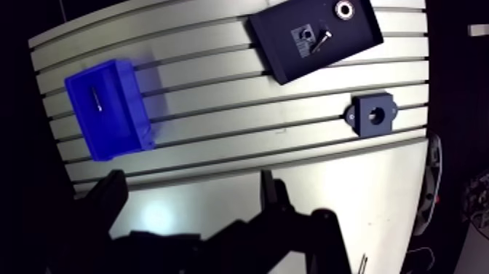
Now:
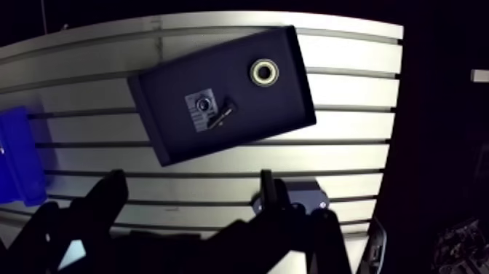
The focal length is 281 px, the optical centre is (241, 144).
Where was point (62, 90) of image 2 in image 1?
[176, 37]
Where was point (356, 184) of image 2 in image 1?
[412, 93]
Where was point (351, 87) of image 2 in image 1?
[397, 19]
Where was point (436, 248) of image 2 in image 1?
[465, 199]
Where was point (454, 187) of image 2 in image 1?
[471, 137]
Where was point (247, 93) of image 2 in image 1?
[334, 26]
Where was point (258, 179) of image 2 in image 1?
[348, 94]
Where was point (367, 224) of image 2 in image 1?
[424, 130]
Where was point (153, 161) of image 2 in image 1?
[266, 87]
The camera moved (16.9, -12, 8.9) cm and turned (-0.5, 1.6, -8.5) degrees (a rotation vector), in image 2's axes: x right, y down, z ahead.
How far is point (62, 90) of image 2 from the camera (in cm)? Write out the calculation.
In image 1: (176, 37)
Lens distortion: too large to triangulate
Depth ≈ 34.2 cm
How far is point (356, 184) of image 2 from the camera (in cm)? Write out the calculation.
In image 1: (412, 93)
Lens distortion: too large to triangulate
Depth ≈ 41.1 cm
